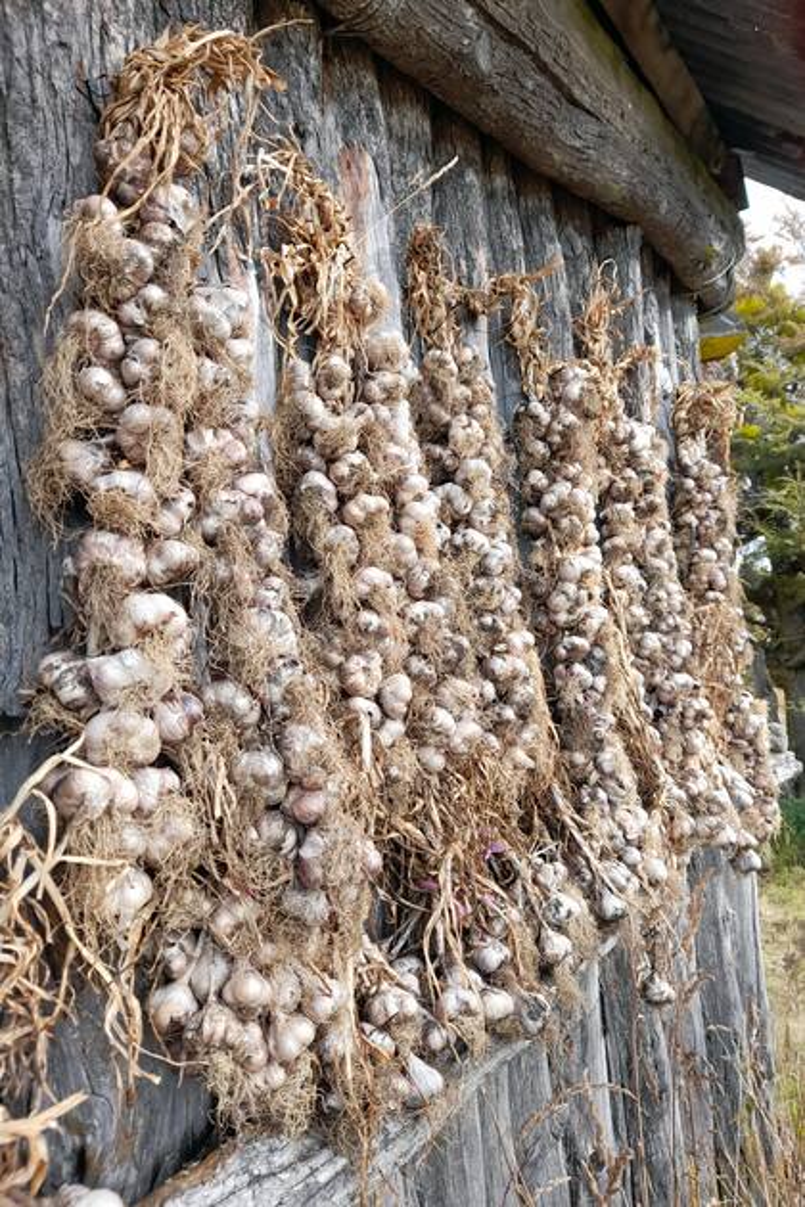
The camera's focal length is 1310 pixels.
larger camera distance the hanging rope of garlic near (489, 577) or the bundle of garlic near (265, 774): the hanging rope of garlic
the garlic bulb near (150, 619)-the spot at pixel (497, 822) closer to camera: the garlic bulb near (150, 619)
distance the hanging rope of garlic near (489, 577) to the spot at pixel (309, 83): 514mm
point-to-point distance the garlic bulb near (150, 619)–the bundle of garlic near (265, 774): 152mm
the spot at pixel (35, 136) depth estimate: 977mm
